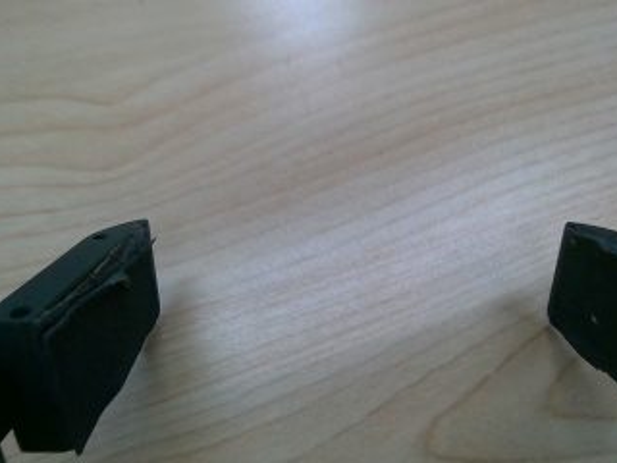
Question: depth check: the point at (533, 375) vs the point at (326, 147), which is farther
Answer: point at (326, 147)

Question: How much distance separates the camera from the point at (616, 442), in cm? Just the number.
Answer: 8.7

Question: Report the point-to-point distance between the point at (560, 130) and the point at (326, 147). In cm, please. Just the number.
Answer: 6.9

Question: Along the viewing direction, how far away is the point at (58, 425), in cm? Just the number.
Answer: 6.1

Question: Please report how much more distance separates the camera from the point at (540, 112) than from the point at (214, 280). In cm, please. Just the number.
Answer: 2.1

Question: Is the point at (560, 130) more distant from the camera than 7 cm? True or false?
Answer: true

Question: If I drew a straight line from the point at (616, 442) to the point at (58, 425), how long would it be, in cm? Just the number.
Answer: 10.5

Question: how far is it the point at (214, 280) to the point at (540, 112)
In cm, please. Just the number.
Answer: 10.7

